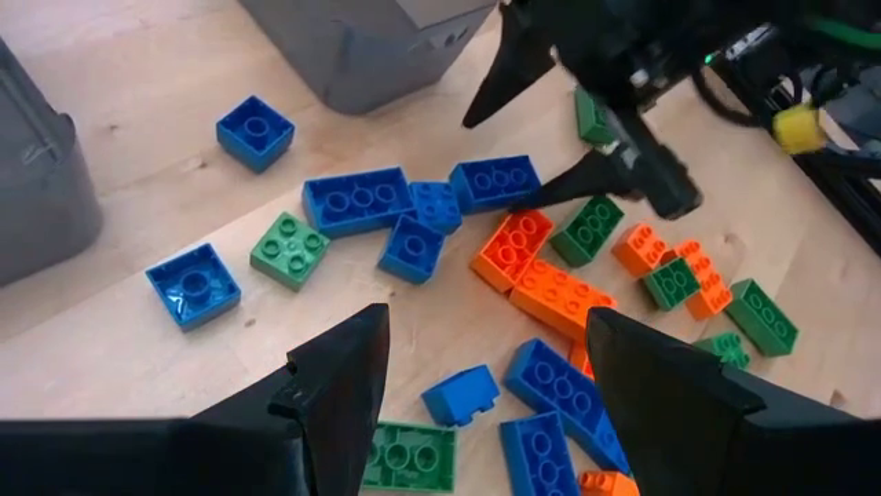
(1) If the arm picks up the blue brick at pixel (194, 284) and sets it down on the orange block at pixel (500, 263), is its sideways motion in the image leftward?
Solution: No.
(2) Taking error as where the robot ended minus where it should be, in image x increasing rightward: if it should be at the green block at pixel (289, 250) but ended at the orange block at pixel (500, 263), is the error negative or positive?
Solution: Positive.
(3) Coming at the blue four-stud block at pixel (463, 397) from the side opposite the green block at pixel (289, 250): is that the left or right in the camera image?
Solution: Right.
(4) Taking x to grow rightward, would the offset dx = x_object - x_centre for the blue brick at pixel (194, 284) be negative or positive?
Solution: Negative.
